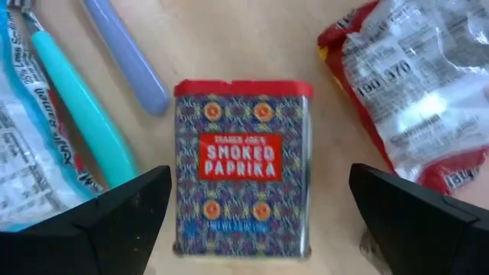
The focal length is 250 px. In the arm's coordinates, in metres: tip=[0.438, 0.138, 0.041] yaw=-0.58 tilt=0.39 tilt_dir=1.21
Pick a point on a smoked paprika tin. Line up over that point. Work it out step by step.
Smoked paprika tin: at (243, 177)
Going straight down, the gripper lands at: (267, 177)
Offset right in the image ≈ -0.011 m
Offset up in the image ≈ 0.000 m
Image right, in the arm's axes = (cos(yaw), sin(yaw)) = (cos(-0.58), sin(-0.58)) = (0.836, -0.548)
Image up, in the arm's axes = (-sin(yaw), cos(yaw)) = (0.548, 0.836)
Move = offset right · image right + offset up · image up = -0.011 · (0.836, -0.548) + 0.000 · (0.548, 0.836) = (-0.009, 0.006) m
Goal = tip + move = (0.438, 0.138) + (-0.009, 0.006) = (0.429, 0.144) m
Distance to move = √((-0.009)² + 0.006²) = 0.011 m
Lined up before the move (within 0.02 m)? 0.011 < 0.02, so yes
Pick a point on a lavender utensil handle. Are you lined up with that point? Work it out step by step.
Lavender utensil handle: at (126, 53)
Going straight down, the gripper lands at: (267, 177)
Offset right in the image ≈ -0.087 m
Offset up in the image ≈ 0.071 m
Image right, in the arm's axes = (cos(yaw), sin(yaw)) = (cos(-0.58), sin(-0.58)) = (0.836, -0.548)
Image up, in the arm's axes = (-sin(yaw), cos(yaw)) = (0.548, 0.836)
Move = offset right · image right + offset up · image up = -0.087 · (0.836, -0.548) + 0.071 · (0.548, 0.836) = (-0.034, 0.107) m
Goal = tip + move = (0.438, 0.138) + (-0.034, 0.107) = (0.404, 0.245) m
Distance to move = √((-0.034)² + 0.107²) = 0.112 m
Lined up (within 0.02 m)? 0.112 ≥ 0.02, so no
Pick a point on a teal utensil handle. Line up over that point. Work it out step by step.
Teal utensil handle: at (77, 108)
Going straight down, the gripper lands at: (267, 177)
Offset right in the image ≈ -0.113 m
Offset up in the image ≈ 0.036 m
Image right, in the arm's axes = (cos(yaw), sin(yaw)) = (cos(-0.58), sin(-0.58)) = (0.836, -0.548)
Image up, in the arm's axes = (-sin(yaw), cos(yaw)) = (0.548, 0.836)
Move = offset right · image right + offset up · image up = -0.113 · (0.836, -0.548) + 0.036 · (0.548, 0.836) = (-0.075, 0.092) m
Goal = tip + move = (0.438, 0.138) + (-0.075, 0.092) = (0.363, 0.230) m
Distance to move = √((-0.075)² + 0.092²) = 0.119 m
Lined up before the move (within 0.02 m)? 0.119 ≥ 0.02, so no
